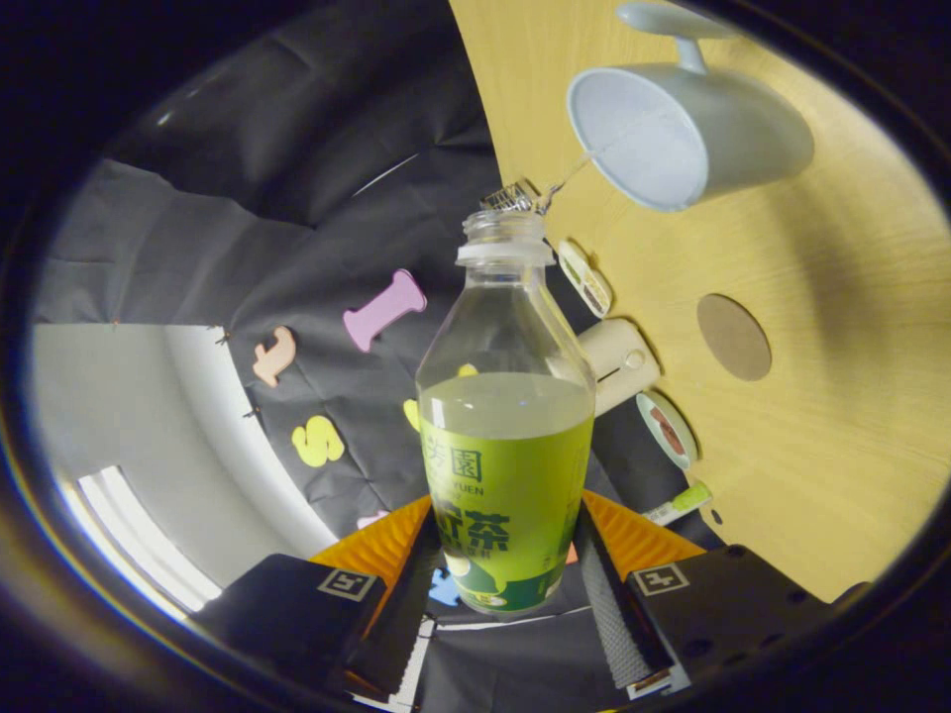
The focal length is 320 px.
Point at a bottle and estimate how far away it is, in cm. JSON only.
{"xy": [506, 384], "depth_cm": 8.7}
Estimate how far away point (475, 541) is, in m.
0.093
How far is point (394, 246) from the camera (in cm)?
85.2
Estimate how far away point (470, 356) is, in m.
0.090
